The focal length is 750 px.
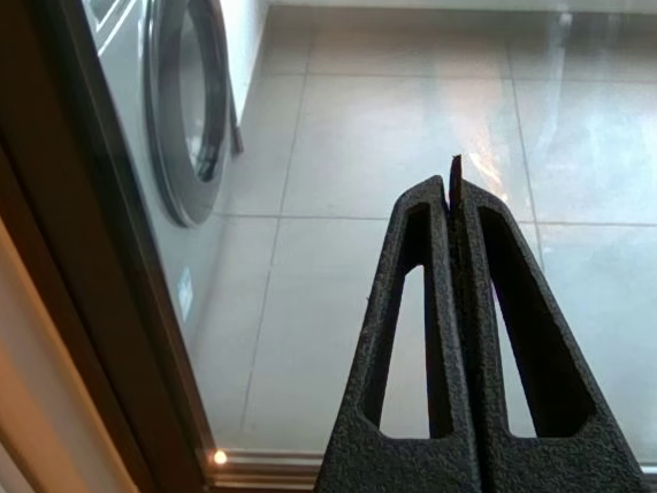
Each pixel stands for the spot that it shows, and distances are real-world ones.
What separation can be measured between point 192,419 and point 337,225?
34.6cm

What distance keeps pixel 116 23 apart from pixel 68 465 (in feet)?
1.62

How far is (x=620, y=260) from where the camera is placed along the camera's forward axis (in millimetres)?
759

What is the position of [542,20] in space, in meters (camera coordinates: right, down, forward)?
(0.172, -0.181, 0.592)

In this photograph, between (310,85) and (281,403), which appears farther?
(281,403)

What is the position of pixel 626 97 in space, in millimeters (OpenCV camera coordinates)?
(257, -128, 629)

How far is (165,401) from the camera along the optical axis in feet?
2.93

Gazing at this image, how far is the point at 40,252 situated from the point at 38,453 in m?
0.25

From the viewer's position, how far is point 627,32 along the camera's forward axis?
0.58 meters

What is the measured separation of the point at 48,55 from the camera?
21.35 inches

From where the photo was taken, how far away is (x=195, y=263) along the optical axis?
82.2 cm

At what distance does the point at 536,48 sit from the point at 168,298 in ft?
1.45

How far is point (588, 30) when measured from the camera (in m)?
0.59

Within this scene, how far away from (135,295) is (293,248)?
17.7 cm

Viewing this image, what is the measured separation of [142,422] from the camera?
933mm

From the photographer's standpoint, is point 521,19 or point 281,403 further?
point 281,403

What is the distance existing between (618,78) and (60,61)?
1.447ft

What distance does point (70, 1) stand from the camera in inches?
21.00

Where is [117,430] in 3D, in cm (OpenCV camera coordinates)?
(-25.8, 22.7, 94.0)

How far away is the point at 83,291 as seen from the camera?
73.9 centimetres
